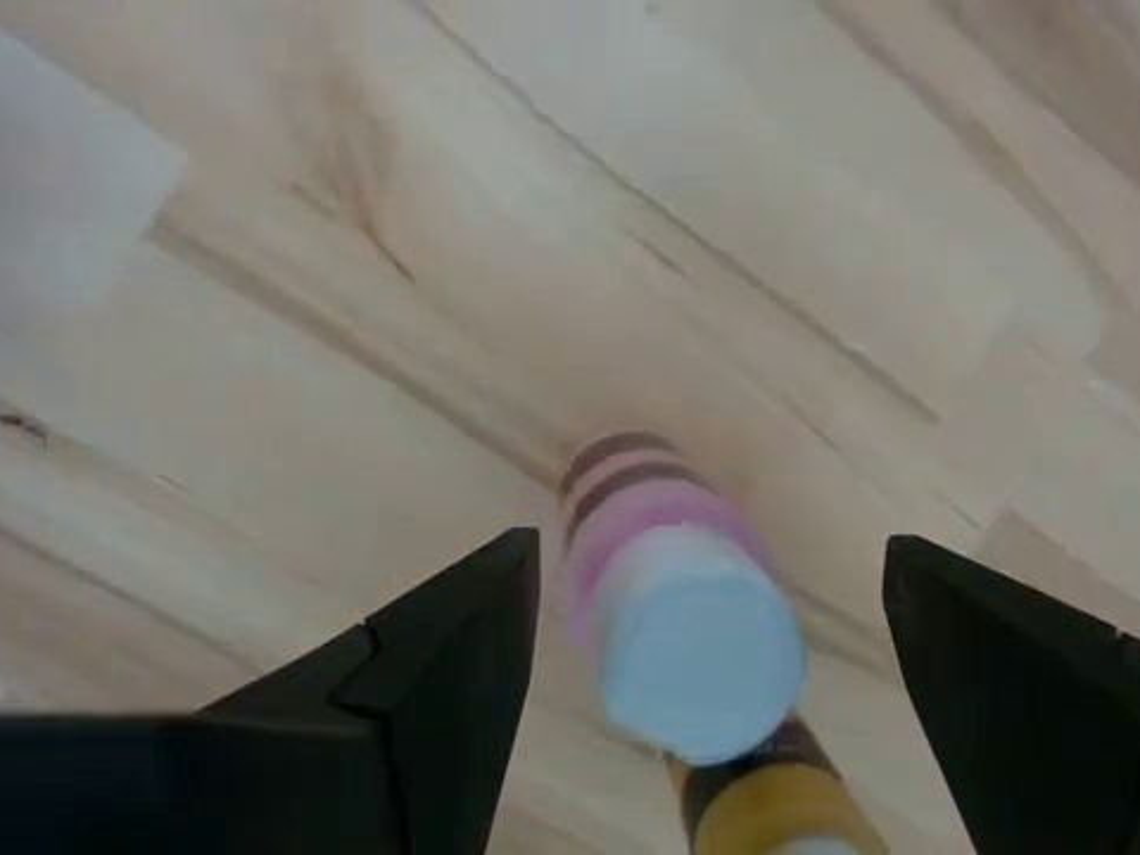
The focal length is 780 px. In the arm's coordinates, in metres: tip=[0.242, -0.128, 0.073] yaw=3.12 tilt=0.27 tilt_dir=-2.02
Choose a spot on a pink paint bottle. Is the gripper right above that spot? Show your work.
Pink paint bottle: at (680, 623)
Spot straight below the gripper: (671, 498)
Offset right in the picture ~ -0.004 m
Offset up in the picture ~ -0.013 m
Picture right, in the arm's axes = (cos(yaw), sin(yaw)) = (cos(3.12), sin(3.12)) = (-1.000, 0.022)
Picture up, in the arm's axes = (-sin(yaw), cos(yaw)) = (-0.022, -1.000)
Move = offset right * picture right + offset up * picture up = -0.004 * (-1.000, 0.022) + (-0.013) * (-0.022, -1.000) = (0.004, 0.013) m
New position = tip + move = (0.242, -0.128) + (0.004, 0.013) = (0.246, -0.115) m
Length of the move = sqrt(0.004**2 + 0.013**2) = 0.014 m
Lined up (within 0.02 m)? 0.014 < 0.02, so yes
